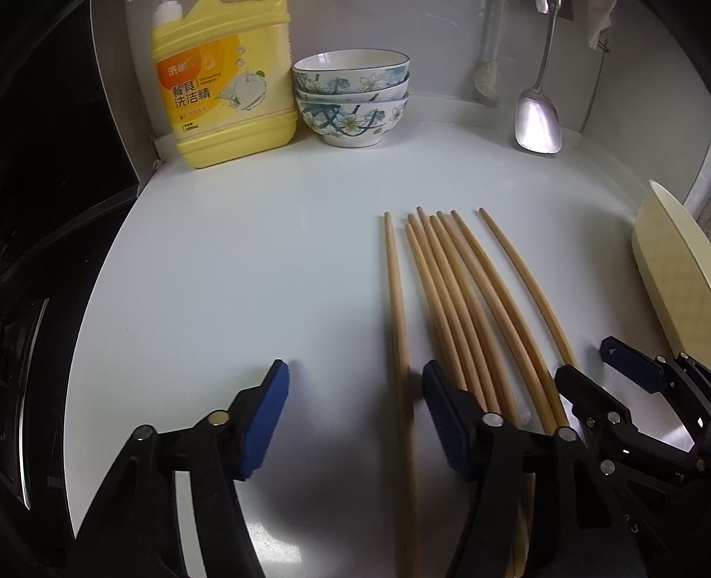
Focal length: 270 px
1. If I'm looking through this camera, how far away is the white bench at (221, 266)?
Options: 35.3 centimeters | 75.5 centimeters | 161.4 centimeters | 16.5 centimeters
16.5 centimeters
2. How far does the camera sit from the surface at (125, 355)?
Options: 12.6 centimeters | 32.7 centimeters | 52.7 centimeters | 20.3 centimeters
12.6 centimeters
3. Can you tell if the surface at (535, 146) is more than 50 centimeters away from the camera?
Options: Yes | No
No
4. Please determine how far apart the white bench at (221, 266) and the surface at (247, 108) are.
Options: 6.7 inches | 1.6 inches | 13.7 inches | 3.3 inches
6.7 inches
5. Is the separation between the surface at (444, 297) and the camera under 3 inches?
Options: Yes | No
No
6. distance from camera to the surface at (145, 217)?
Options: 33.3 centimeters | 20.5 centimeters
20.5 centimeters
